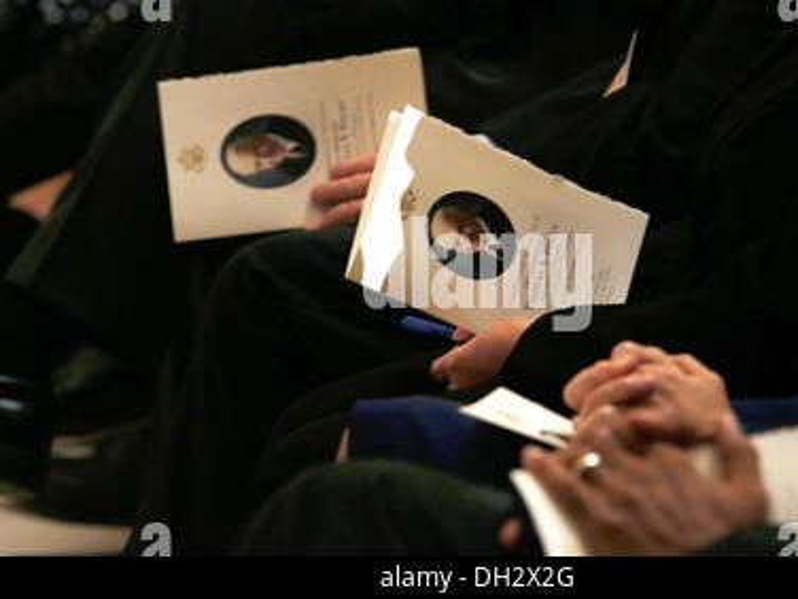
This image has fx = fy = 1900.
Question: I'm about to grab the sheet of white paper at pixel (497,217). How wide is it? Report lengths in m.
Answer: 0.13 m.

Question: Please estimate the real-world length of the sheet of white paper at pixel (497,217), taking its longest visible dimension. Report lengths in m.
Answer: 0.20 m.

Question: Tell me which of the sheet of white paper at pixel (497,217) and the white program booklet at pixel (788,461) sits nearer to the lens.
Answer: The white program booklet.

